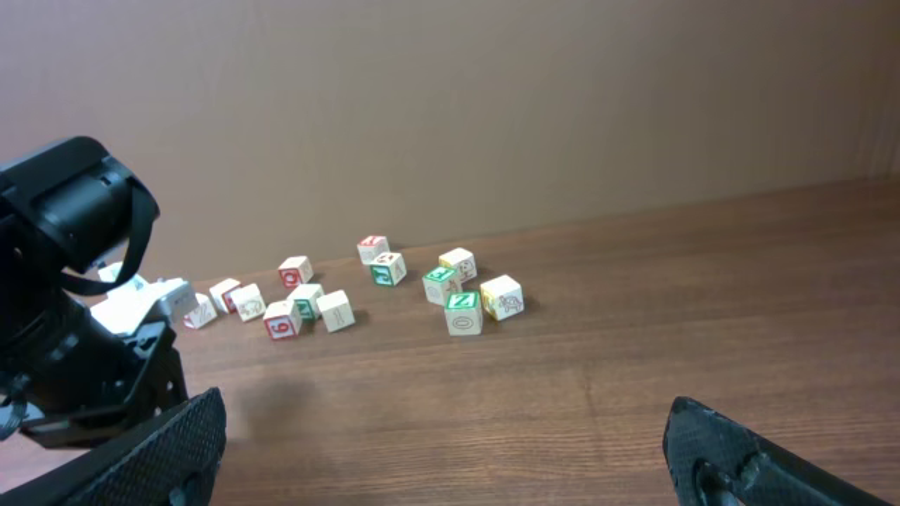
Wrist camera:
From the camera's view, the mostly plain white cube at pixel (335, 308) is on which side of the dog cube at pixel (501, 290): right or left?
Left.
After a 90-degree clockwise rotation of the image, is the mostly plain white cube at pixel (335, 308) positioned above or below the dog cube at pixel (501, 290)?
Above.
